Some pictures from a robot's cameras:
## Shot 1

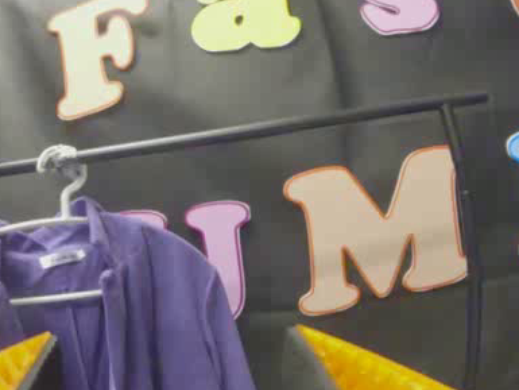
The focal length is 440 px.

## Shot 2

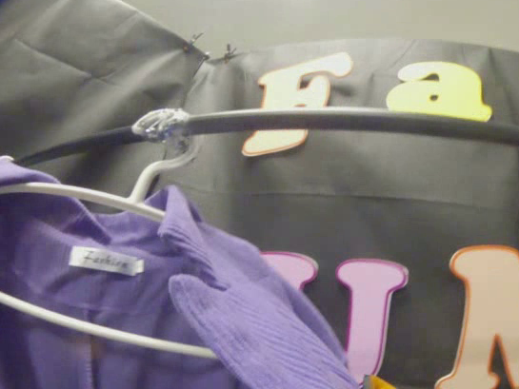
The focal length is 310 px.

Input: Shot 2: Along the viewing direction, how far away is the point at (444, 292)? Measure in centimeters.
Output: 37.9 cm
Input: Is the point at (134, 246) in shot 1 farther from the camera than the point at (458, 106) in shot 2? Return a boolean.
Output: false
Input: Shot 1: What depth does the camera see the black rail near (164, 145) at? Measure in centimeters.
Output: 45.4 cm
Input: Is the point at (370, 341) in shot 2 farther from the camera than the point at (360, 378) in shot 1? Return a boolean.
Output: true
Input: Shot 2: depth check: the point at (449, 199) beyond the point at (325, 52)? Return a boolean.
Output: false
